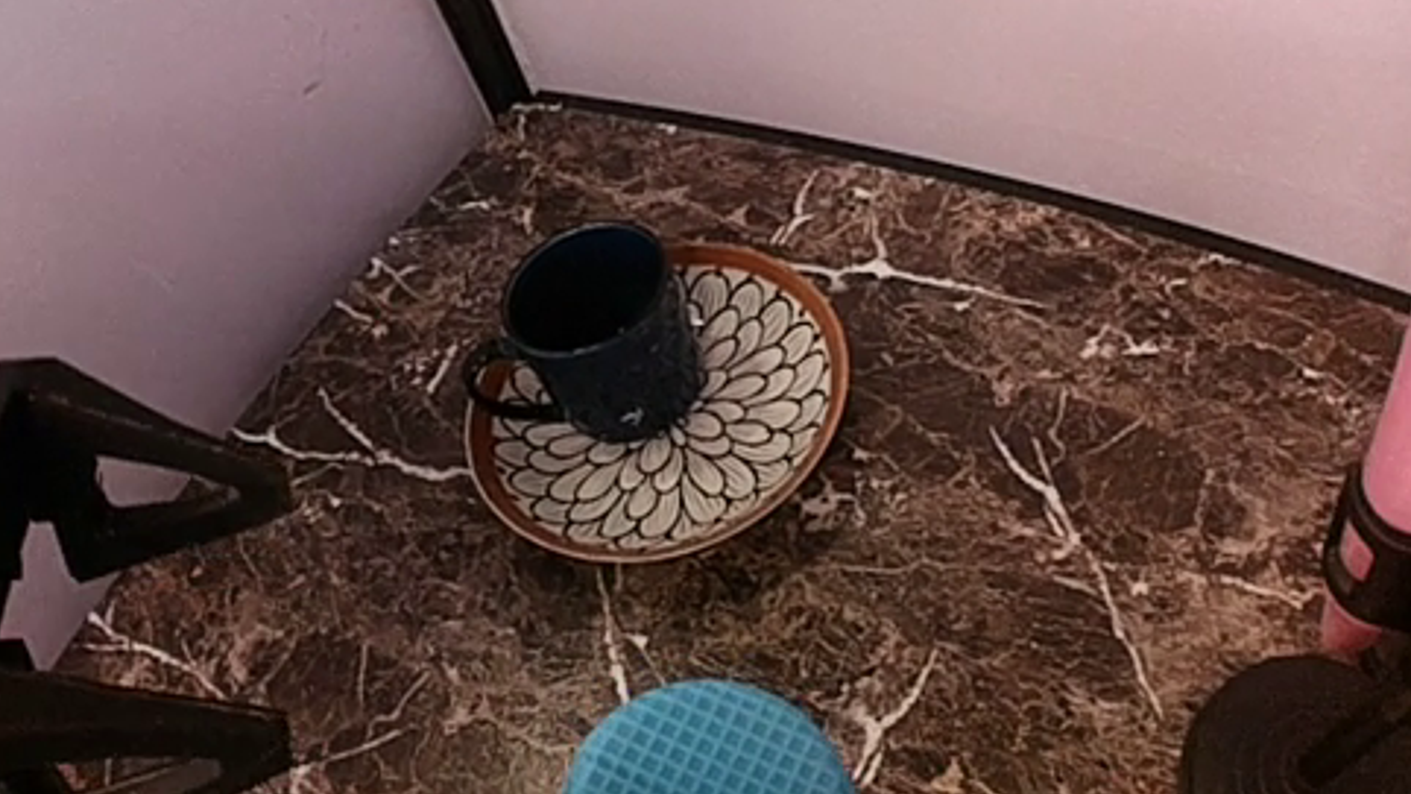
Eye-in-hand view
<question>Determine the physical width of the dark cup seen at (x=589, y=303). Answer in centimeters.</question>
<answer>about 9.8 centimeters</answer>
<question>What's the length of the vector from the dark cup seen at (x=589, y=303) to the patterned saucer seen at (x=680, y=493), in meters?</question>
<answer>about 0.113 meters</answer>
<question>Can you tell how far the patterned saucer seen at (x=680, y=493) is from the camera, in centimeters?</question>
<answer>about 50.9 centimeters</answer>
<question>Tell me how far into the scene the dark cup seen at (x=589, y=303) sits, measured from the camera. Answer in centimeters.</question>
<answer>about 53.2 centimeters</answer>
